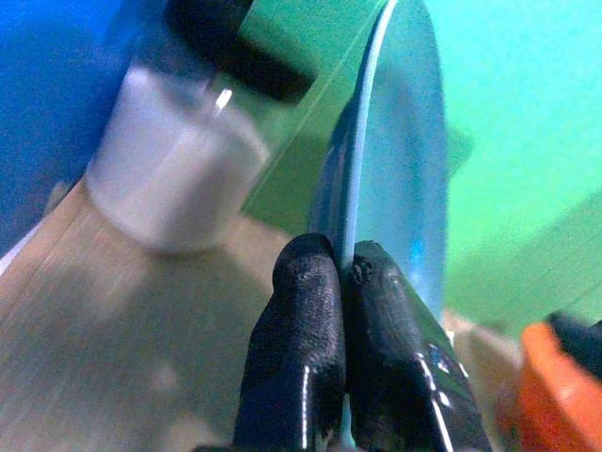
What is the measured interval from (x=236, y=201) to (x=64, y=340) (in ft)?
0.430

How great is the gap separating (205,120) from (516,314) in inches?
19.75

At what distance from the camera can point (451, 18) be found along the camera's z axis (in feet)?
0.926

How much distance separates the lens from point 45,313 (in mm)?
205

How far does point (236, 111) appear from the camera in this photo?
21.7 cm

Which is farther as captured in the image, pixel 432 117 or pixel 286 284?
pixel 432 117

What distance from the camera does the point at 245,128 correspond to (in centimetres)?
22.9

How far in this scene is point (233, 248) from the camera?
33.6 centimetres

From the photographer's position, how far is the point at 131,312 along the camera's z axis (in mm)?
234

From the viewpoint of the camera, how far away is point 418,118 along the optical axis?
22.3 centimetres

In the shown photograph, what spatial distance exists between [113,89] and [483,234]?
0.381 m

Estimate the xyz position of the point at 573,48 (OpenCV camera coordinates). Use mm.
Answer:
(219, -145, 309)

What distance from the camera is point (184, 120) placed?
21.8 centimetres

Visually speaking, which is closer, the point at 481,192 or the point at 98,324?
the point at 98,324

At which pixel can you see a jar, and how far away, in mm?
[174, 173], 229 mm

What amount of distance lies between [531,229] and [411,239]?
26.8cm

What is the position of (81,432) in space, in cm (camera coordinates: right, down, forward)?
(-10.4, 9.6, 17.6)
